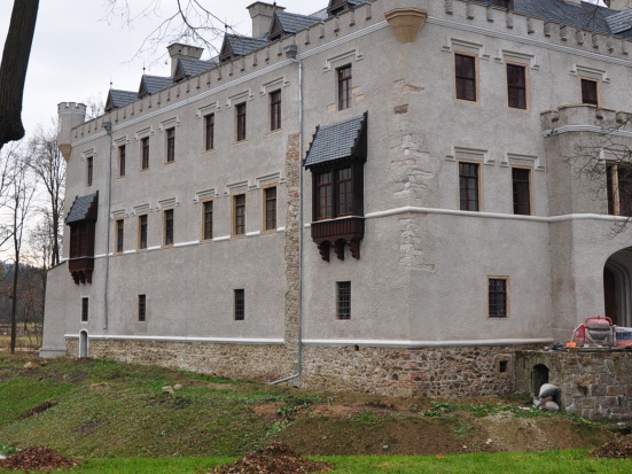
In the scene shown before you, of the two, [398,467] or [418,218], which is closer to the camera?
[398,467]

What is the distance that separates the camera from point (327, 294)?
2527 cm

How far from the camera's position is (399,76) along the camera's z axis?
2333 cm

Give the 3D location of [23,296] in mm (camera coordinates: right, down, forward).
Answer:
(-22026, 4459, 66037)

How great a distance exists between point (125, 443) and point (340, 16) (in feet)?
43.8

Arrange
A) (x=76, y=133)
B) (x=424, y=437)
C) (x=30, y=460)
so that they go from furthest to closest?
1. (x=76, y=133)
2. (x=424, y=437)
3. (x=30, y=460)

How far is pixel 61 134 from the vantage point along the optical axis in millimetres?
42032

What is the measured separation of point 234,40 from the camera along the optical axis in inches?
1295

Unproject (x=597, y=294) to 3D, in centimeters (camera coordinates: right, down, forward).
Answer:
(777, 157, 2454)

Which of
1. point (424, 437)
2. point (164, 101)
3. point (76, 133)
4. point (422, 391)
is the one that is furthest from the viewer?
point (76, 133)

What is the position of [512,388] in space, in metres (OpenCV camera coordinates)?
(5.29, 4.06, 24.08)

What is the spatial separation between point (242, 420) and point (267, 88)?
12352 mm

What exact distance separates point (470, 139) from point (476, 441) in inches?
363

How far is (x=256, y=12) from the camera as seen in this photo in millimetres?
36189

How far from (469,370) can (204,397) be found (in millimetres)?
6964

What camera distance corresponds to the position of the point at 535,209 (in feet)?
83.1

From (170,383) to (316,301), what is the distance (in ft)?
17.7

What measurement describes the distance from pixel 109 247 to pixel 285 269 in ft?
42.4

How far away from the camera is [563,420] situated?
2035 centimetres

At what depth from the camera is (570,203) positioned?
25.0 meters

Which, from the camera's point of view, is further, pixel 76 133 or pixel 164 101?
pixel 76 133

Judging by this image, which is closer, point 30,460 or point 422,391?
point 30,460

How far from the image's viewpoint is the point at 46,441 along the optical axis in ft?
75.1
